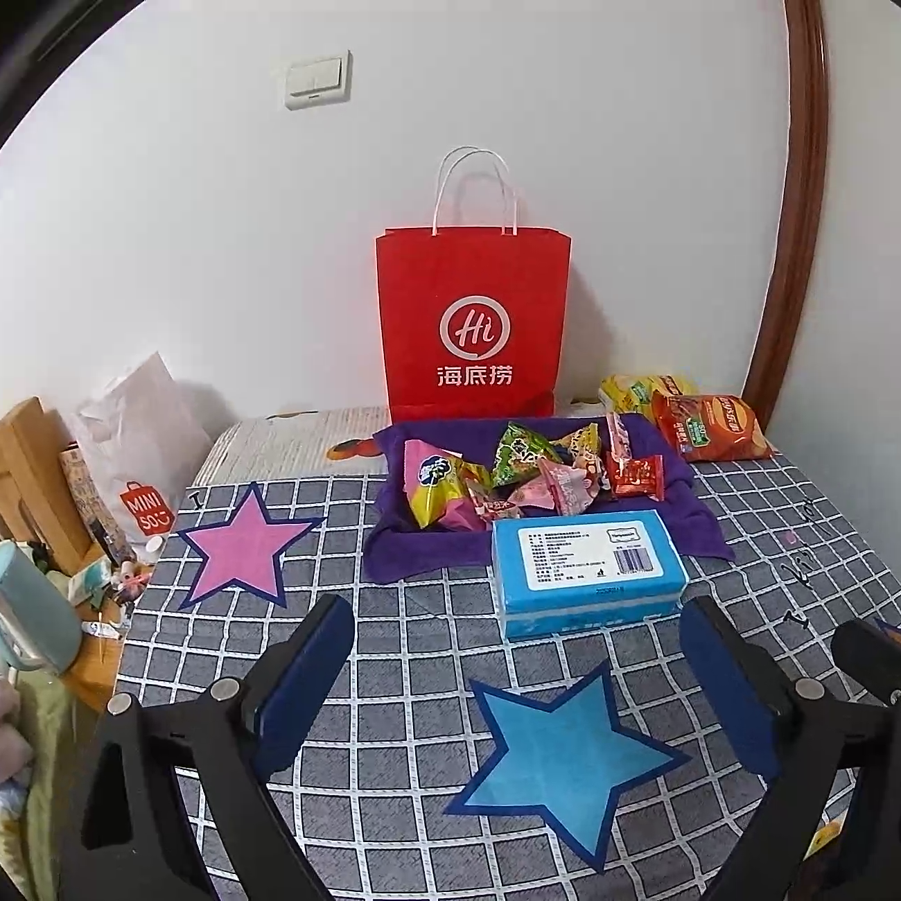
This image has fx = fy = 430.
Comparing the green packet and the light blue box @ column 564, row 574, the physically smaller object is the green packet.
The move from the green packet @ column 522, row 448 to the tall red paper bag @ column 472, row 305 in camera left/right, up/down and forward/back is 0.06 meters left, 0.17 meters up and 0.01 meters forward.
Left/right direction to push the light blue box @ column 564, row 574 to the purple cloth @ column 394, row 552: left.
Toward the tall red paper bag @ column 472, row 305, the light blue box @ column 564, row 574 must move in the image in this vertical direction: up.
Along the image's vertical axis, the purple cloth @ column 394, row 552 is displaced from the tall red paper bag @ column 472, row 305 in this direction: down.
